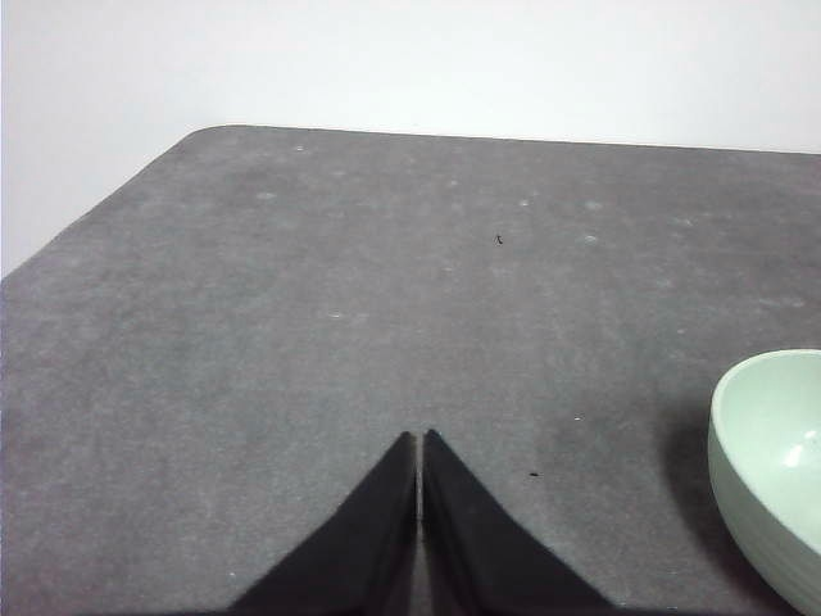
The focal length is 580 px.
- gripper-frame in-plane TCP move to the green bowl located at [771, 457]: Right by 6.2 inches and down by 3.4 inches.
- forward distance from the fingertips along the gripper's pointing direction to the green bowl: 4.7 inches.
